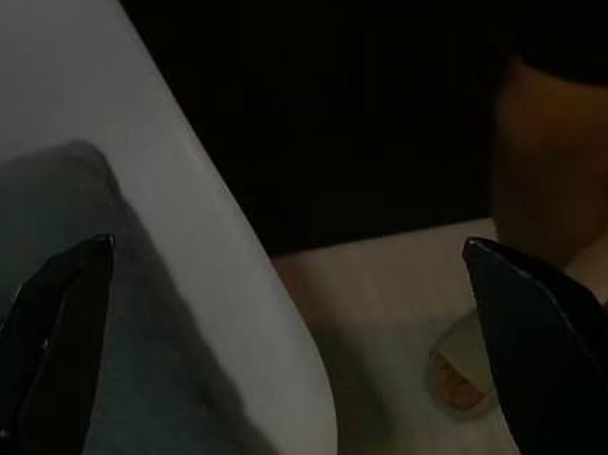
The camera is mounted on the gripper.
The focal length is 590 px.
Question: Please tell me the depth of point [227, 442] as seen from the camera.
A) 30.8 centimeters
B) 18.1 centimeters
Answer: A

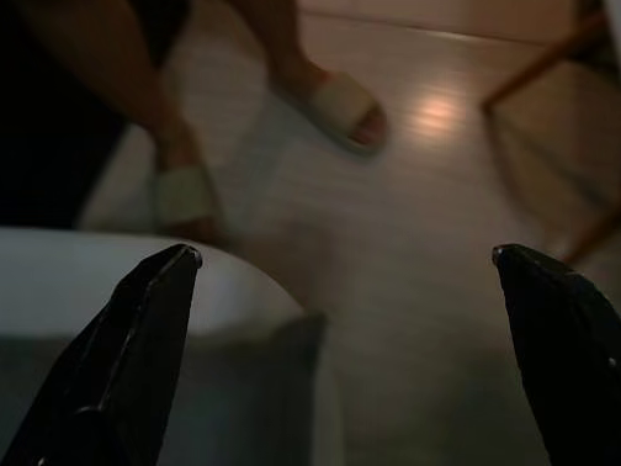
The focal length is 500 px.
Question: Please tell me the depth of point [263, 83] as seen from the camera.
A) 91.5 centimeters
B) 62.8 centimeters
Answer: A

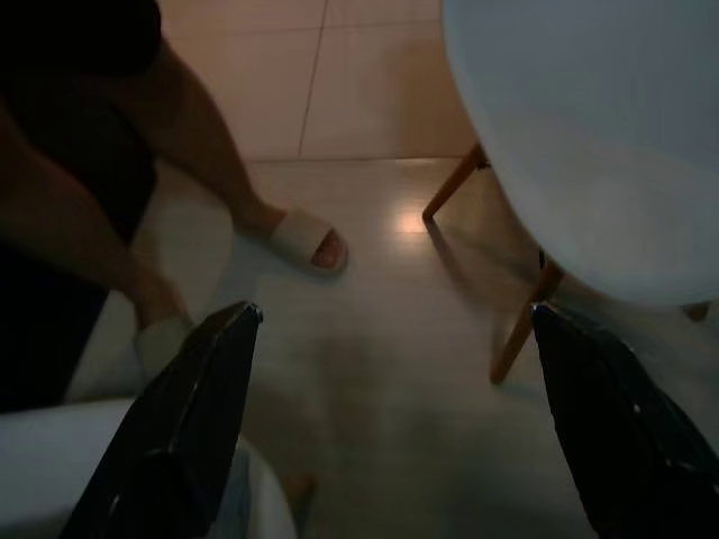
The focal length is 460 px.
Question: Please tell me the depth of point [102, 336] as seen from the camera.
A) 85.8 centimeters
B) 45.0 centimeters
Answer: A

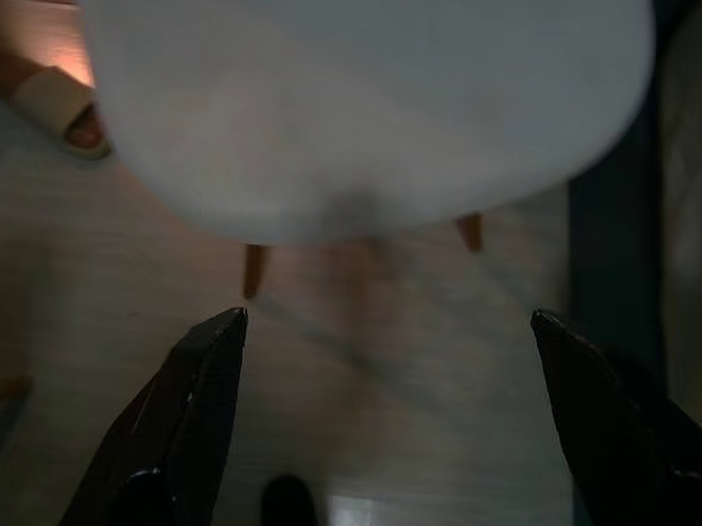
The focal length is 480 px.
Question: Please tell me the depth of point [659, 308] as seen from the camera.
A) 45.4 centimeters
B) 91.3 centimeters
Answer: A

